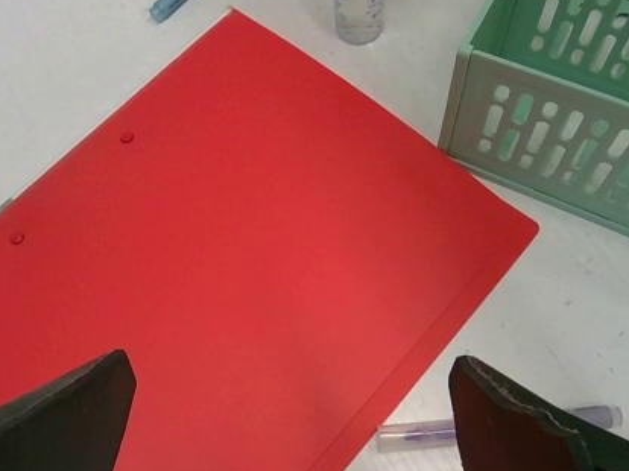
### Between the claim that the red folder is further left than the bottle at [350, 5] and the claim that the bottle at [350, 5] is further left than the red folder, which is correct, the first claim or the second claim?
The first claim.

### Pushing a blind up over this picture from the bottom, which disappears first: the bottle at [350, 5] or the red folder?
The red folder.

